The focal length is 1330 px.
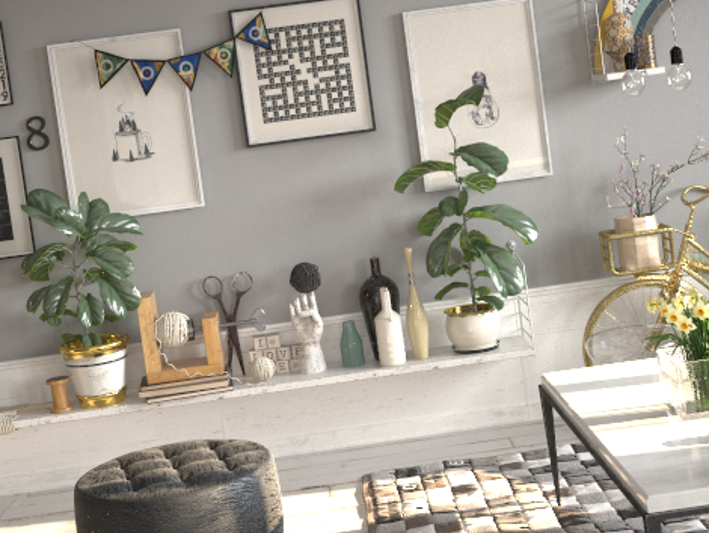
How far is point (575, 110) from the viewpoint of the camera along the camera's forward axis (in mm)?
5944

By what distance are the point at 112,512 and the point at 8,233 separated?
1.78 metres

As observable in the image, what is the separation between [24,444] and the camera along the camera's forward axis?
237 inches

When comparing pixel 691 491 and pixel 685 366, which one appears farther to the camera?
pixel 685 366

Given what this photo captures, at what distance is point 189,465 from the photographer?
481cm

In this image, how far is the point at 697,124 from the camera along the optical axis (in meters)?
5.98

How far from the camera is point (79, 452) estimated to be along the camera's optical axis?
19.8 feet

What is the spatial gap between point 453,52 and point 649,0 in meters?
0.90

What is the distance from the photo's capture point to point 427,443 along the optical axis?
5961 mm

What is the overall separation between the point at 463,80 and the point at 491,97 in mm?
142

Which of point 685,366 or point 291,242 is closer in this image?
point 685,366

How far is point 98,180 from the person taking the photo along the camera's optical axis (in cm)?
587

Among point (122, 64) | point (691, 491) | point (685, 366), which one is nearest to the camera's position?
point (691, 491)

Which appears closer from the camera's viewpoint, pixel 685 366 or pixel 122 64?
pixel 685 366

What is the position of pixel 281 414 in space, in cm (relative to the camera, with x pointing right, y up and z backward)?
(-33, -66, -606)

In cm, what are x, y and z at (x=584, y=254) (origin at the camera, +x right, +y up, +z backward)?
(104, 6, -603)

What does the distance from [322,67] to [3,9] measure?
1.41 meters

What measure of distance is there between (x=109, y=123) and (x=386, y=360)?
1.59 metres

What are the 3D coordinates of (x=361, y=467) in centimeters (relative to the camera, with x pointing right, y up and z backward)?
(3, -85, -574)

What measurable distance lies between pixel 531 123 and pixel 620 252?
0.69 metres

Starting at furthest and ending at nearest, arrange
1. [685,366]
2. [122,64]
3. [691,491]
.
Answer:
[122,64], [685,366], [691,491]

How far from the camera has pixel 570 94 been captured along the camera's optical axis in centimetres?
593

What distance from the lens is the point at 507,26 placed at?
19.2 ft
